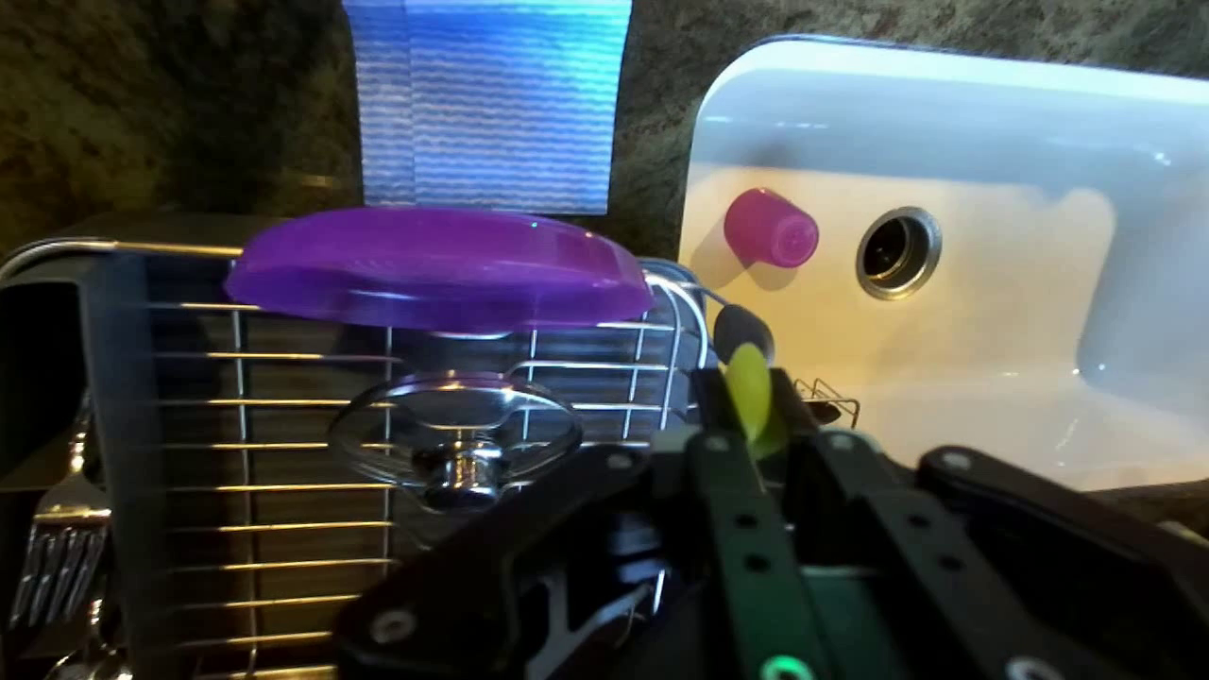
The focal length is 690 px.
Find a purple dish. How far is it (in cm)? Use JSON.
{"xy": [447, 270], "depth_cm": 24.0}
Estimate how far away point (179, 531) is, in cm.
43.5
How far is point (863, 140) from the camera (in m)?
0.734
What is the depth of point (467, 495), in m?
0.399
